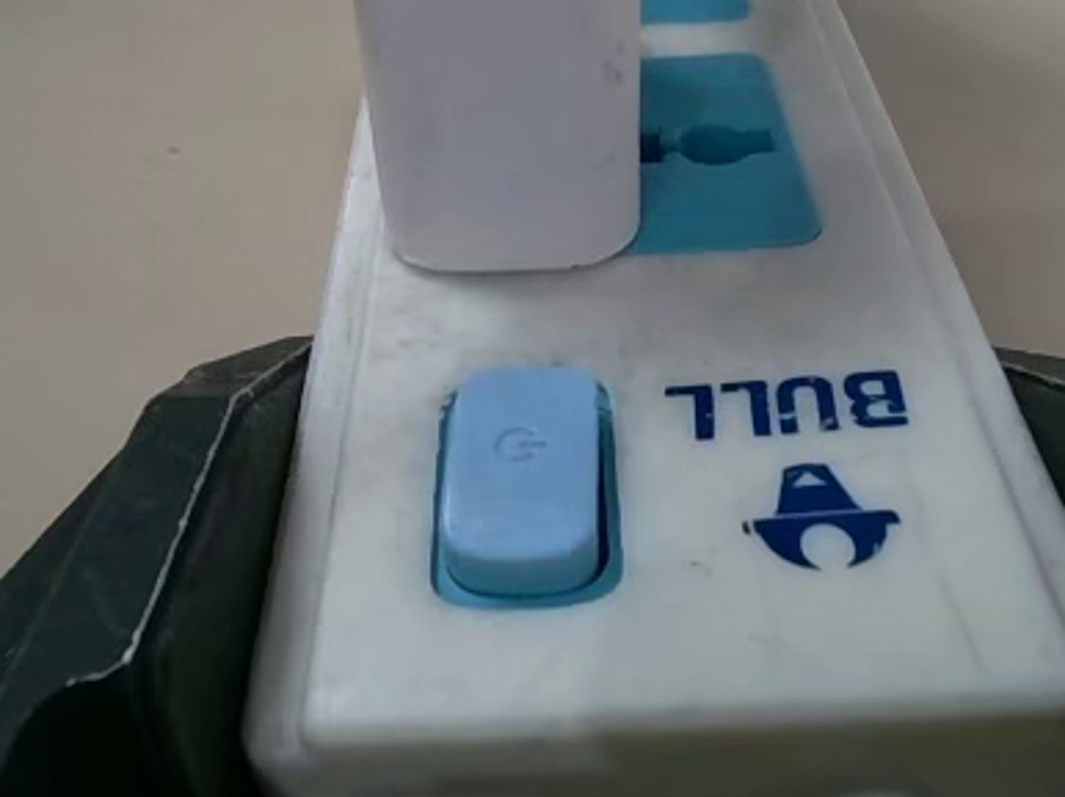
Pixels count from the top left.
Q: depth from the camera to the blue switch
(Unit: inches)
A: Around 2.8 inches
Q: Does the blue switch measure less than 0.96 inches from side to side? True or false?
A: True
